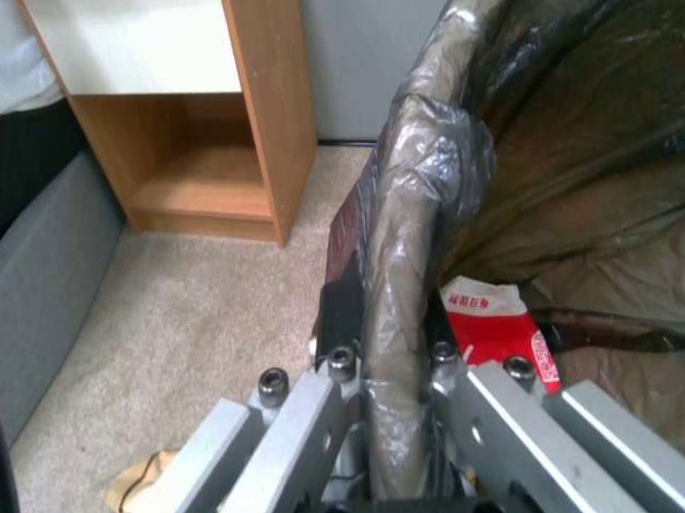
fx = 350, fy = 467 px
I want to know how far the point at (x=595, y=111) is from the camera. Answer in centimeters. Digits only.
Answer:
19.3
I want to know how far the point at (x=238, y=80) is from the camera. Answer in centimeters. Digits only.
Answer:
59.1
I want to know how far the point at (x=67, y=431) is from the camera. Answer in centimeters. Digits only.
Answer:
63.1
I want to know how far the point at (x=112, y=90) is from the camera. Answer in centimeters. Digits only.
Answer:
64.7
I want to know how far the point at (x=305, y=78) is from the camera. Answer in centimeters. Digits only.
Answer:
86.3
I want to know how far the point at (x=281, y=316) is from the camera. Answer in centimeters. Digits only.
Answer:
72.0
